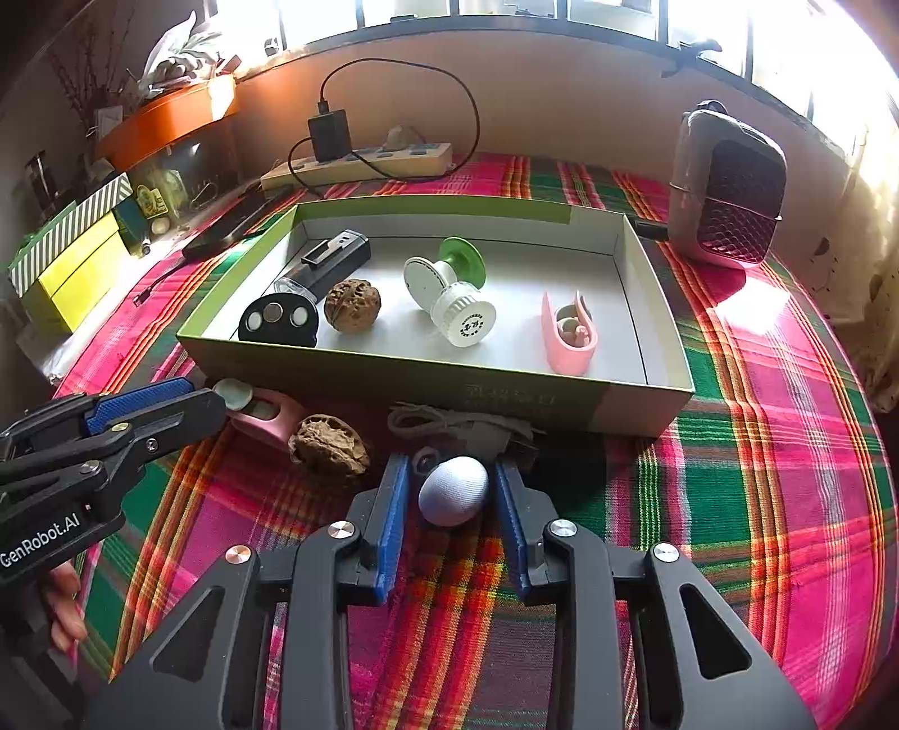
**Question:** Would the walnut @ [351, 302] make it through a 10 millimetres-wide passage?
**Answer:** No.

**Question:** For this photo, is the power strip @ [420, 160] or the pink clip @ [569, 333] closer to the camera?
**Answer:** I'd say the pink clip.

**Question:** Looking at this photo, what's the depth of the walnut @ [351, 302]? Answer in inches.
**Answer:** 6.4 inches, roughly.

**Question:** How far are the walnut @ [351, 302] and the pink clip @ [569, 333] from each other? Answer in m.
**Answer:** Around 0.106 metres.

